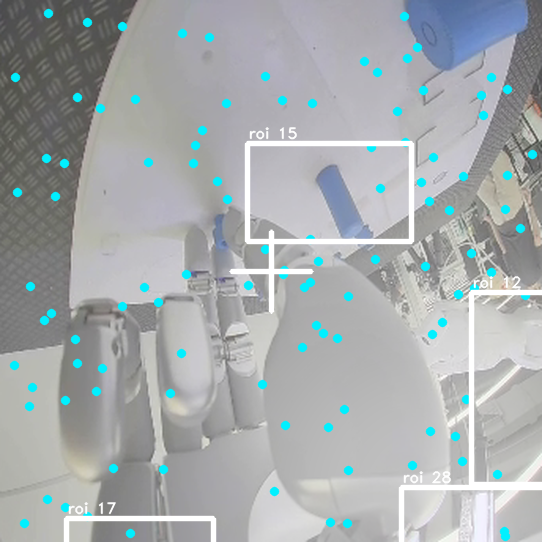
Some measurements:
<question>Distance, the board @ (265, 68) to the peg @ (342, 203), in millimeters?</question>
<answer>About 78 mm.</answer>
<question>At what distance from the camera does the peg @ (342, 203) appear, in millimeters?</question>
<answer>About 127 mm.</answer>
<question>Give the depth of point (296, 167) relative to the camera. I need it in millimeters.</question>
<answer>About 137 mm.</answer>
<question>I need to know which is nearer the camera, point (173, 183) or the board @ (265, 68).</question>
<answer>The board @ (265, 68).</answer>
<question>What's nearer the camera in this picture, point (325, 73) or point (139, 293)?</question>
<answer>Point (325, 73).</answer>
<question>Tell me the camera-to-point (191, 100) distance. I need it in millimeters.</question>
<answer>About 73 mm.</answer>
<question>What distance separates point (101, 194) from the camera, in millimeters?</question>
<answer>About 83 mm.</answer>
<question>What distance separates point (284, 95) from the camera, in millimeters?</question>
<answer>About 89 mm.</answer>
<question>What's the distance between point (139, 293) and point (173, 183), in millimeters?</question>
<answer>About 120 mm.</answer>
